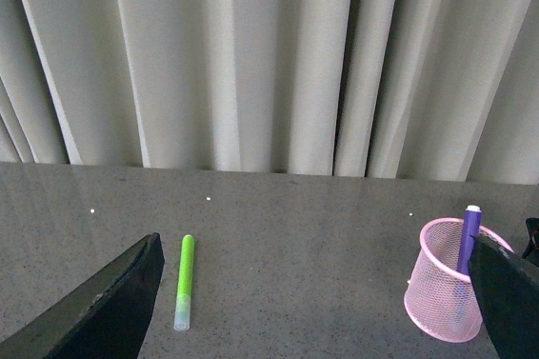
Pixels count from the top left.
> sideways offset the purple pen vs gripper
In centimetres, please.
right 19.2 cm
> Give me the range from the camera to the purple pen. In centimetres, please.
39.1 cm
